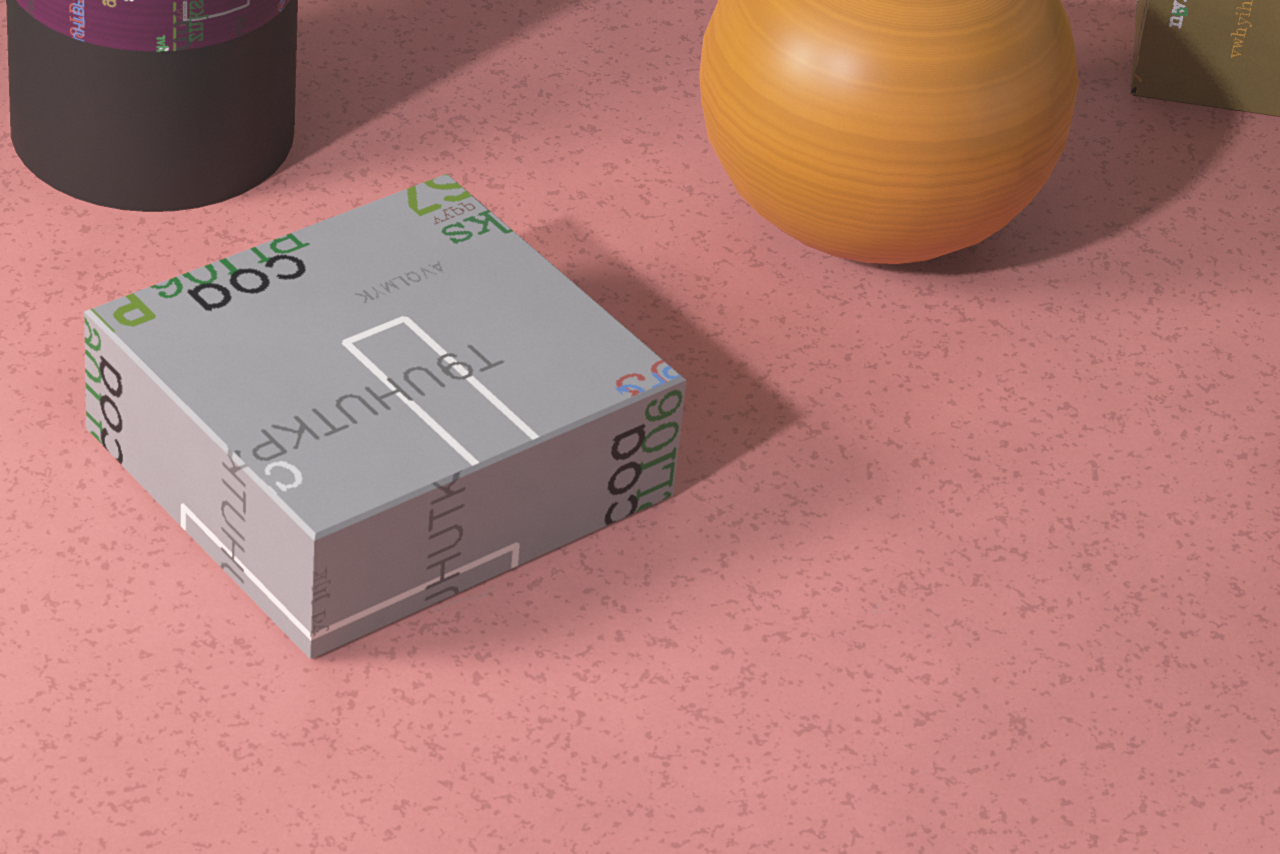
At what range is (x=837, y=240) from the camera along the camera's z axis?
0.756 metres

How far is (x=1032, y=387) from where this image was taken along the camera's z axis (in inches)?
29.63

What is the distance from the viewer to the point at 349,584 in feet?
2.195

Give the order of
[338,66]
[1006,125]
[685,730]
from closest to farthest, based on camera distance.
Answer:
[685,730] < [1006,125] < [338,66]

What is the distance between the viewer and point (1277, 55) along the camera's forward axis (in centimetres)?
82.3

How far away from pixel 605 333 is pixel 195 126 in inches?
4.34

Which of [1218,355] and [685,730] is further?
[1218,355]

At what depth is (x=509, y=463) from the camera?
67.9cm

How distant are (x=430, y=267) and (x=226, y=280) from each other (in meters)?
0.039

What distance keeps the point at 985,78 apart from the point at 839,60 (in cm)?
2.9

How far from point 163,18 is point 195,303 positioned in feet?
0.235

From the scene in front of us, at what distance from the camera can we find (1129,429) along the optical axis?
29.32 inches

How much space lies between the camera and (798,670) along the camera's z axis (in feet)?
2.242

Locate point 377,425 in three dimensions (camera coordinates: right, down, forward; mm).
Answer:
(-48, 0, 680)

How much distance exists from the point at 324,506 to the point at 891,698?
10.9cm

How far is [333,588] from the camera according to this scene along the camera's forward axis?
66.7cm

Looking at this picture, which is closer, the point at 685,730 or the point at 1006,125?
the point at 685,730

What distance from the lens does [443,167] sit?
0.794 metres

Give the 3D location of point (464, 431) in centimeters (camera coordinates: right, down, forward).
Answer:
(-3.2, 0.1, 68.1)

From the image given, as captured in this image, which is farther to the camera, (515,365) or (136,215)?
(136,215)

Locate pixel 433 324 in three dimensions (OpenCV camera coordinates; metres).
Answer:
(-0.039, -0.019, 0.704)

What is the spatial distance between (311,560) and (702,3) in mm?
237

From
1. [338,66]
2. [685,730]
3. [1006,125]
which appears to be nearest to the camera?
[685,730]
